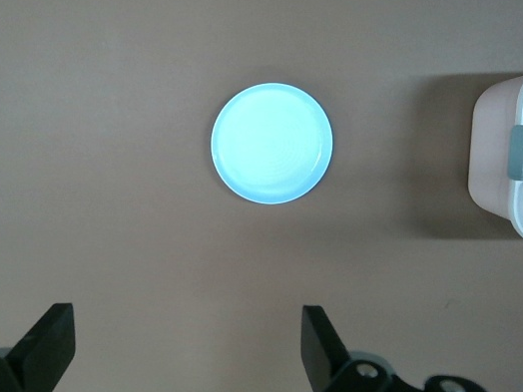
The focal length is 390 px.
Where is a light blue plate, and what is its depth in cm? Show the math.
Location: (273, 144)
Opposite edges: (211, 143), (332, 143)
Apparent span = 332 - 211 = 121 px
True span ~ 18.8 cm
Distance = focal length * true span / apparent span = 390 * 18.8 / 121 = 60.6 cm
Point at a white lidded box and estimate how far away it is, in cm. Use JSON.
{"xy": [500, 151], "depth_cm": 50.2}
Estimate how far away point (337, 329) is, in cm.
65.2
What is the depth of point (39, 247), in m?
0.66
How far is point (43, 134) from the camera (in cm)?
63.5
